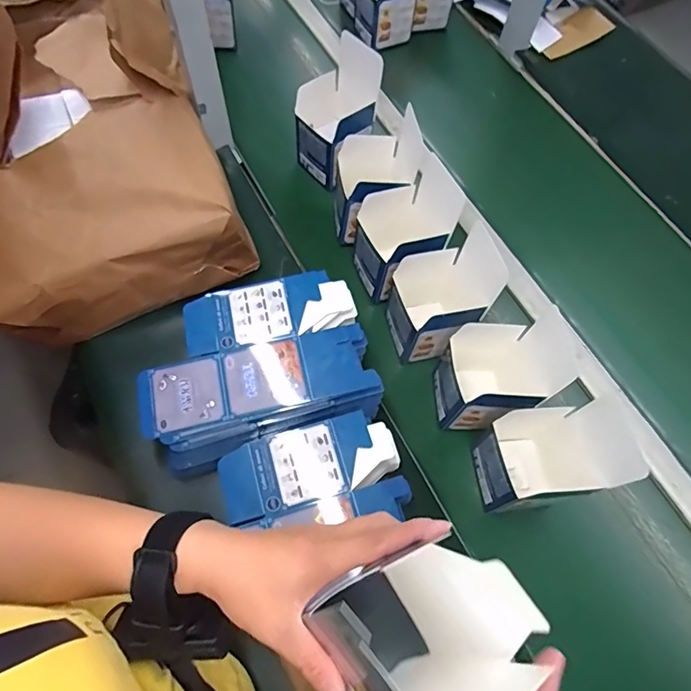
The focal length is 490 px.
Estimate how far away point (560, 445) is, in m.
0.49
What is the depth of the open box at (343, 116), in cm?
72.0
